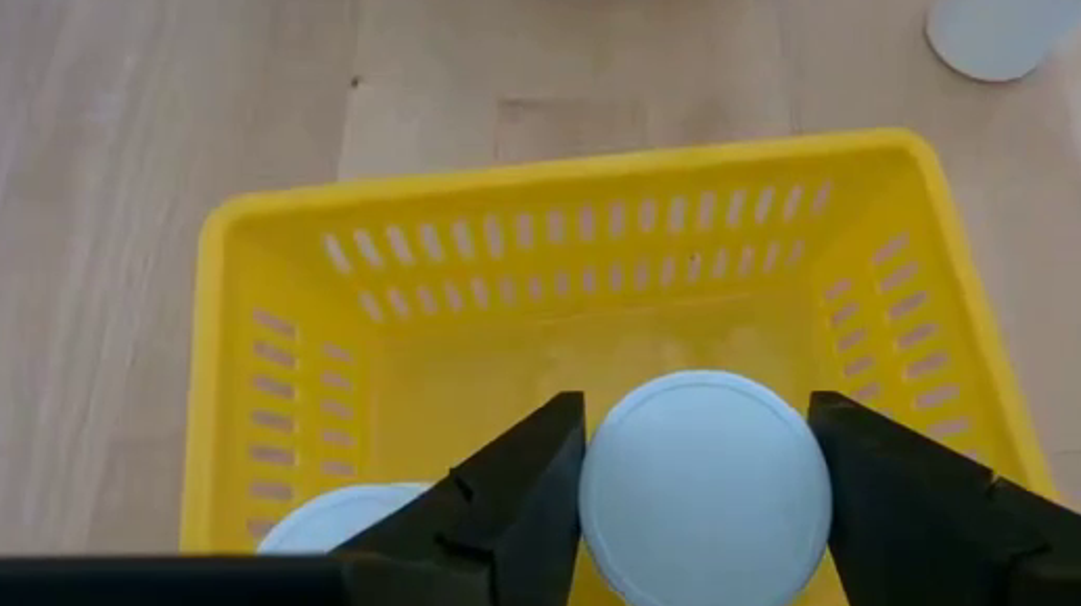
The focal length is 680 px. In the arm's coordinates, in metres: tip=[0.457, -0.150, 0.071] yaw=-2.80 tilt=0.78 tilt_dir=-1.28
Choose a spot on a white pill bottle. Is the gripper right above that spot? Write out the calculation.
White pill bottle: pixel (705, 498)
Where the gripper would land: (697, 416)
Gap right in the picture ≈ -0.001 m
Gap up in the picture ≈ -0.014 m
Picture right, in the arm's axes = (cos(yaw), sin(yaw)) = (cos(-2.80), sin(-2.80)) = (-0.942, -0.335)
Picture up, in the arm's axes = (-sin(yaw), cos(yaw)) = (0.335, -0.942)
Move = gap right * picture right + gap up * picture up = -0.001 * (-0.942, -0.335) + (-0.014) * (0.335, -0.942) = (-0.004, 0.014) m
Target = tip + move = (0.457, -0.150) + (-0.004, 0.014) = (0.453, -0.136) m
Distance to move = sqrt((-0.004)^2 + 0.014^2) = 0.015 m
Lined up (within 0.02 m)? 0.015 < 0.02, so yes
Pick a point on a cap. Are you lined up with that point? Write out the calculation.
Cap: pixel (647, 519)
Where the gripper would land: (697, 416)
Gap right in the picture ≈ -0.008 m
Gap up in the picture ≈ -0.017 m
Picture right, in the arm's axes = (cos(yaw), sin(yaw)) = (cos(-2.80), sin(-2.80)) = (-0.942, -0.335)
Picture up, in the arm's axes = (-sin(yaw), cos(yaw)) = (0.335, -0.942)
Move = gap right * picture right + gap up * picture up = -0.008 * (-0.942, -0.335) + (-0.017) * (0.335, -0.942) = (0.002, 0.019) m
Target = tip + move = (0.457, -0.150) + (0.002, 0.019) = (0.459, -0.131) m
Distance to move = sqrt(0.002^2 + 0.019^2) = 0.019 m
Lined up (within 0.02 m)? 0.019 < 0.02, so yes
